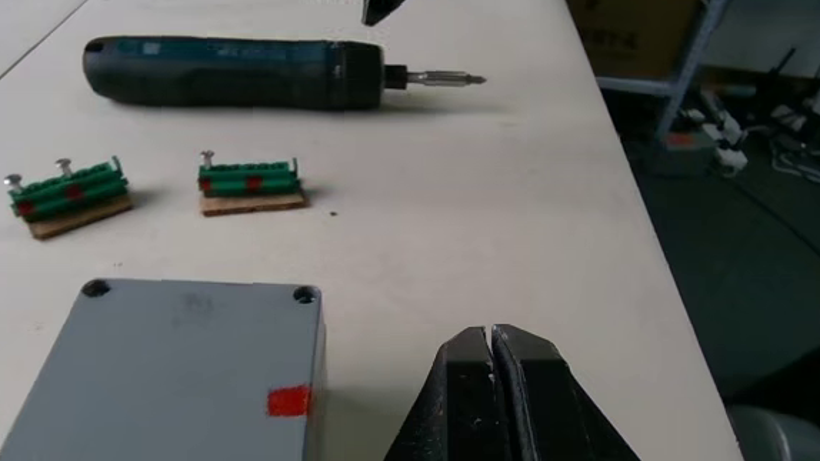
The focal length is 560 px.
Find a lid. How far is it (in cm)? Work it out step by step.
Location: (165, 386)
Edges: (21, 414), (306, 423)
Span in pixels = sqrt((306 - 21)^2 + (423 - 414)^2) = 285 px
Real span ≈ 7.0 cm
Distance from the camera = focal length * real span / span in pixels = 560 * 7.0 / 285 = 13.8 cm
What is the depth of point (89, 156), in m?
0.29
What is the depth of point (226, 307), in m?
0.17
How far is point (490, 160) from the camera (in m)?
0.33
